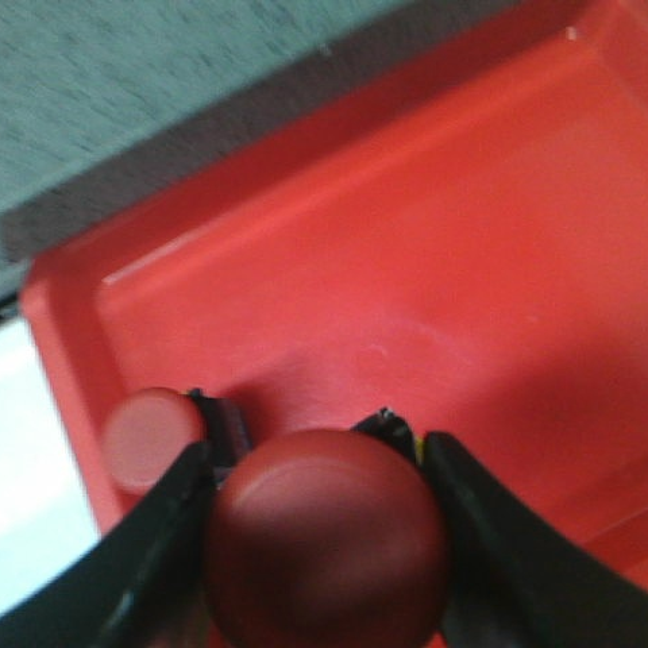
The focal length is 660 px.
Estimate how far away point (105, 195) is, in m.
0.29
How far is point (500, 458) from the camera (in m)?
0.29
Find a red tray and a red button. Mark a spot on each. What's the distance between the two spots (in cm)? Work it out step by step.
Red tray: at (466, 230), depth ≈ 31.9 cm
Red button: at (327, 547), depth ≈ 8.8 cm
Offset across the image ≈ 9.8 cm
Depth offset = 31.9 - 8.8 = 23.1 cm
Distance = √(offset across the image² + depth offset²) = √(9.8² + 23.1²) = 25.1 cm
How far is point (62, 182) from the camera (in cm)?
27.2
